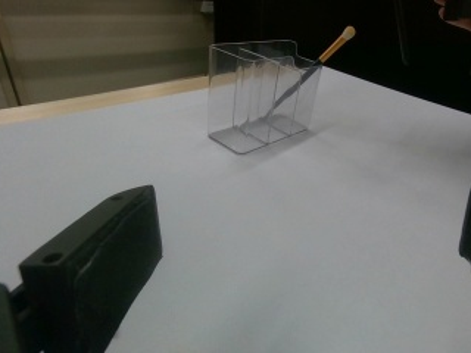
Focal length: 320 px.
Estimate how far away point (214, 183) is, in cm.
29.6
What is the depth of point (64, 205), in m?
0.244
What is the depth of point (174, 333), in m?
0.174
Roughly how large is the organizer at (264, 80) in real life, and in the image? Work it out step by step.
Actual size ≈ 12.4 cm
Edge pixels: (264, 41), (264, 146)
Size in pixels = 146 − 41 = 105 px
